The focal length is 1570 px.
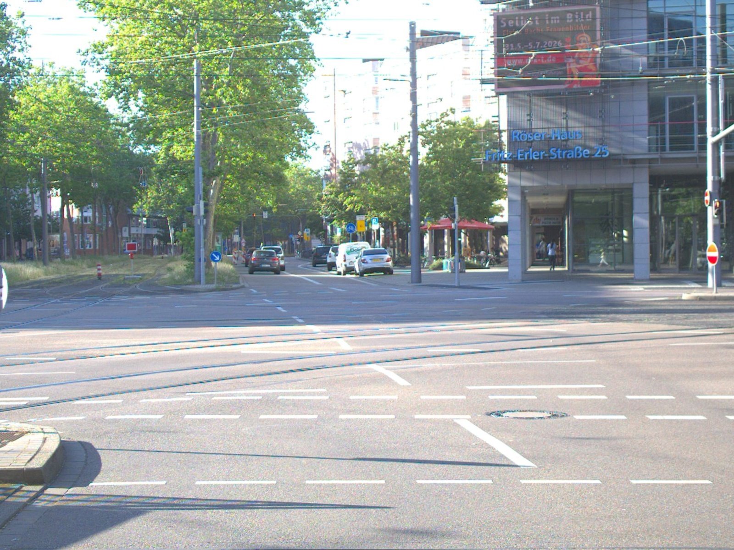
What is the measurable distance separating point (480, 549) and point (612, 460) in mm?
3619

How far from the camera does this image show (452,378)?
18.3m

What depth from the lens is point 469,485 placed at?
33.6ft

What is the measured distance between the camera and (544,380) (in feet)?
59.5

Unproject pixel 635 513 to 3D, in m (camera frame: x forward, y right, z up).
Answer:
(9.24, 1.57, -1.39)

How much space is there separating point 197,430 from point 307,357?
887cm

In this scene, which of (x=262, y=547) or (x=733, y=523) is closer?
(x=262, y=547)

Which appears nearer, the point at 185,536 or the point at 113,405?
the point at 185,536

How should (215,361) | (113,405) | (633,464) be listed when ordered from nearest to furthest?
(633,464)
(113,405)
(215,361)

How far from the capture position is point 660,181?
6269cm

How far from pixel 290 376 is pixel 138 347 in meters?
6.40

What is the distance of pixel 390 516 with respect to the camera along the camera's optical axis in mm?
8929

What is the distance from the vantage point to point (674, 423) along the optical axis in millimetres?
13920

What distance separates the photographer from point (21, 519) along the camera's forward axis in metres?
8.95

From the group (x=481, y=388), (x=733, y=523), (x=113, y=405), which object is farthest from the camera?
(x=481, y=388)

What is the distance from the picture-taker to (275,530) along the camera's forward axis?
8.61m

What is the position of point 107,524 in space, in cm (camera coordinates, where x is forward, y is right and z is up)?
(877, -145, -139)

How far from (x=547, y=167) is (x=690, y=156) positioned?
572 cm

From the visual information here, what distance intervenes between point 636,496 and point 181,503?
2858 millimetres

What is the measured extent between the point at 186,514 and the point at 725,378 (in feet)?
34.2

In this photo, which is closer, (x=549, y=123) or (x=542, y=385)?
(x=542, y=385)

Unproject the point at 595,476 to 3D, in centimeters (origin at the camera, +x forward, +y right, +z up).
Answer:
(1069, 155, -136)

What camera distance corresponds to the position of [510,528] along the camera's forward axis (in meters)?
8.61
